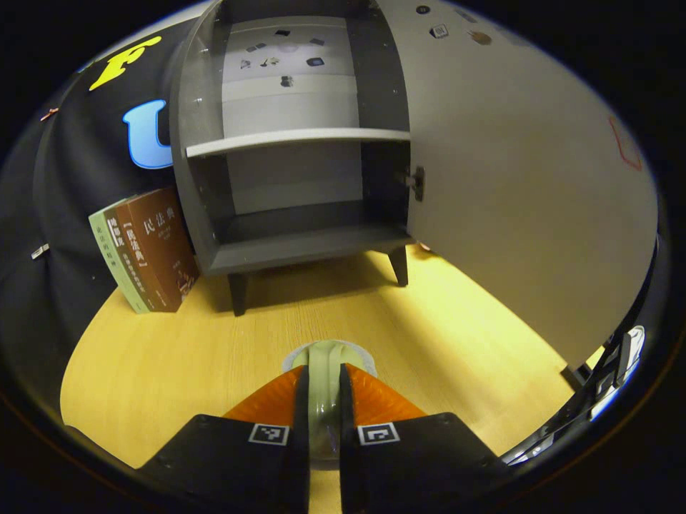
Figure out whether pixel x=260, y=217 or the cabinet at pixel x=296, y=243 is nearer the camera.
The cabinet at pixel x=296, y=243 is closer.
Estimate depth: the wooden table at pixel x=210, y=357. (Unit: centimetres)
29.2 cm, roughly.
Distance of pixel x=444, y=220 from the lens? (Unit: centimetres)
29.7 cm from the camera.
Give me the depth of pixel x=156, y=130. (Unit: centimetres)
It's about 41.2 cm away.
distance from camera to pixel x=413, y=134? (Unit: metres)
Its depth is about 0.303 m.
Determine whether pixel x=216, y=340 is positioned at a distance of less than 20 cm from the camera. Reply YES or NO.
NO.
